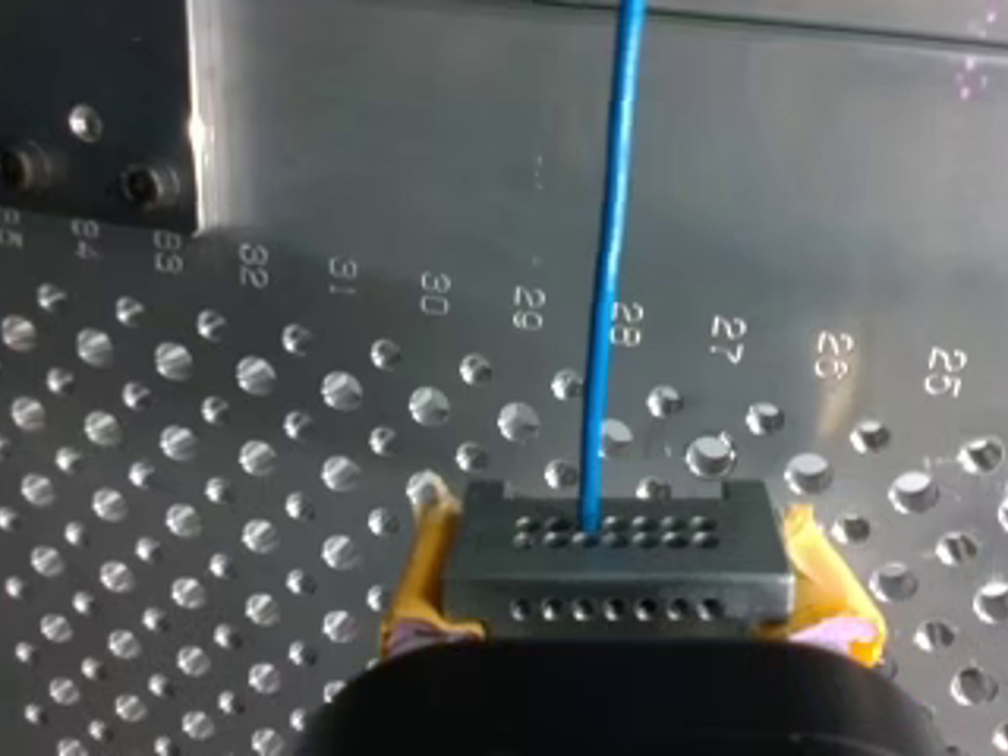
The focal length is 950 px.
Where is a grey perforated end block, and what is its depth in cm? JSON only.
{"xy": [681, 568], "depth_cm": 10.8}
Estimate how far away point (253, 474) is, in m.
0.217
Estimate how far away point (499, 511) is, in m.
0.119
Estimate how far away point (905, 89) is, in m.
0.160
